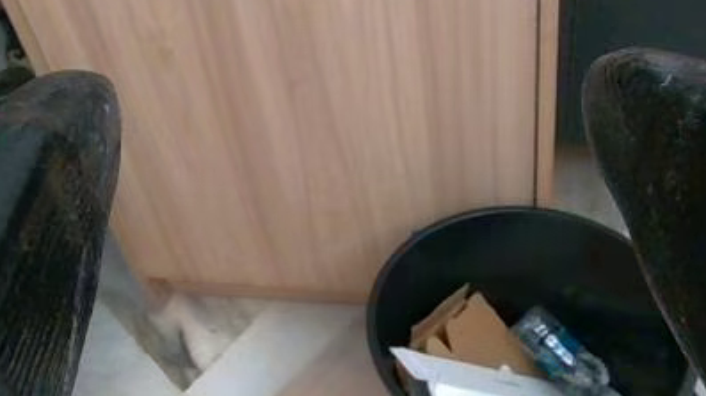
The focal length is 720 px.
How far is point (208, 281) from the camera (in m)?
1.00
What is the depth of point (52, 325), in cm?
7.2
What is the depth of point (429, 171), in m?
0.77
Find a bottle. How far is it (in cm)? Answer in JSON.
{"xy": [559, 354], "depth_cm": 77.6}
